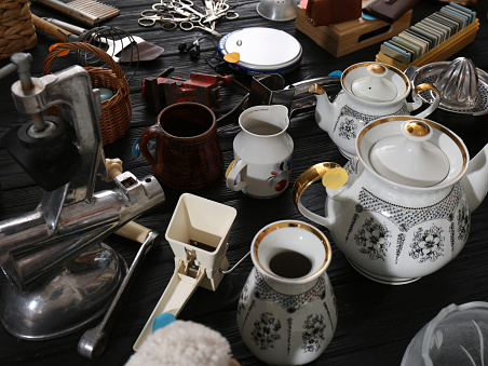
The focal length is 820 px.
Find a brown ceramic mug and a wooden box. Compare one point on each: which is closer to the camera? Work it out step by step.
Brown ceramic mug: pixel (185, 147), depth ≈ 104.2 cm
Wooden box: pixel (350, 32), depth ≈ 135.8 cm
Compare the depths: 104.2 < 135.8
Closer to the camera: brown ceramic mug
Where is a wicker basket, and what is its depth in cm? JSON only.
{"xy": [107, 80], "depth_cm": 116.2}
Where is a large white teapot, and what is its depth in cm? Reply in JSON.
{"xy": [403, 198], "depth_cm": 91.3}
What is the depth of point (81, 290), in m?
0.950
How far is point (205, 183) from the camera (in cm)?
110.2
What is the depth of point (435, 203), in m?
0.919
